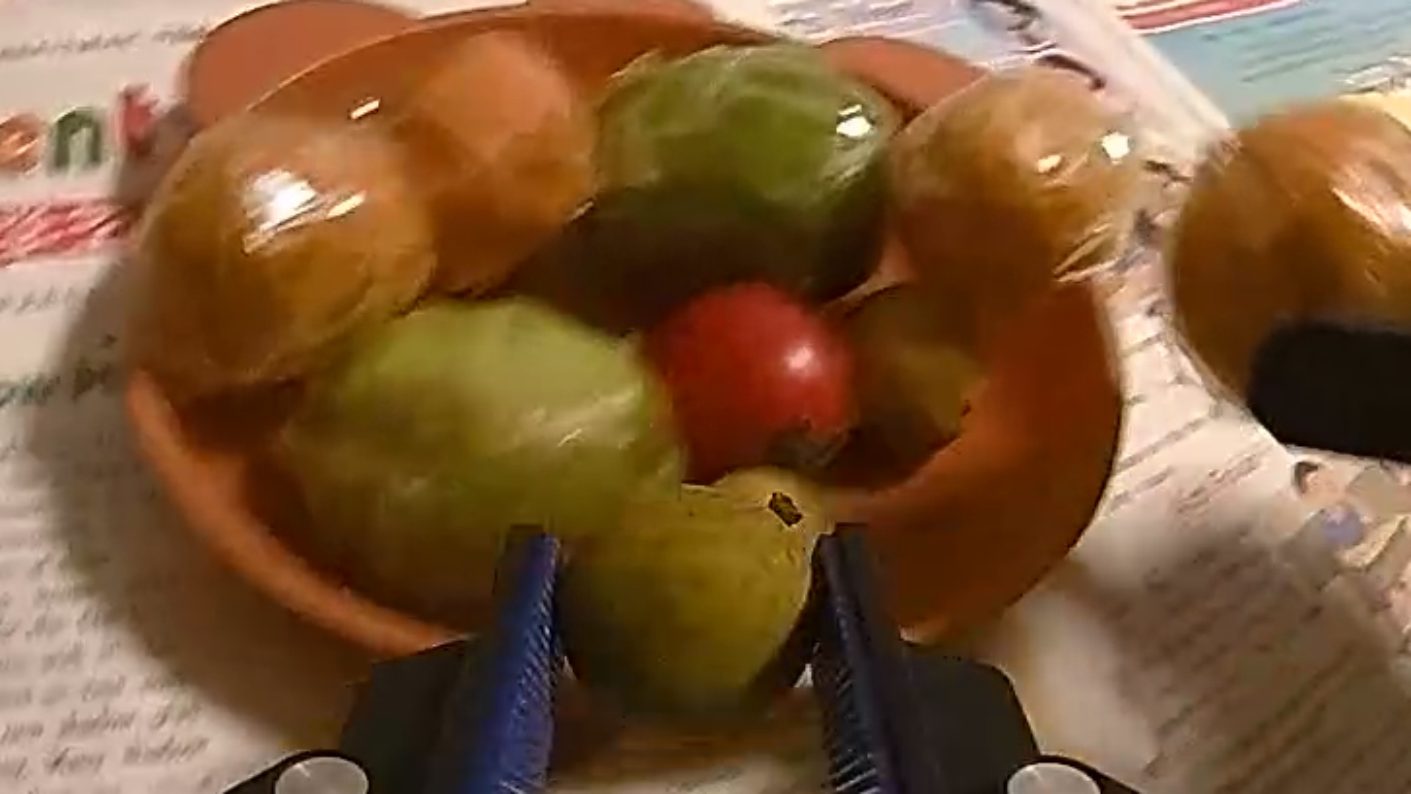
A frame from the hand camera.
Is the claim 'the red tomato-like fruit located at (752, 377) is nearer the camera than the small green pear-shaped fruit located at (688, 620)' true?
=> No.
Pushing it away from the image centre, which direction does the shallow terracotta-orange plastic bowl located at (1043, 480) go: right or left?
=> Right.
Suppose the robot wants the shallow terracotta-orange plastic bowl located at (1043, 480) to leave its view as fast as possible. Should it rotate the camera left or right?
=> Left.
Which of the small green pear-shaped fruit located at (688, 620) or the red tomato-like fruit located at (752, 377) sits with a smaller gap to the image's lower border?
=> The small green pear-shaped fruit.
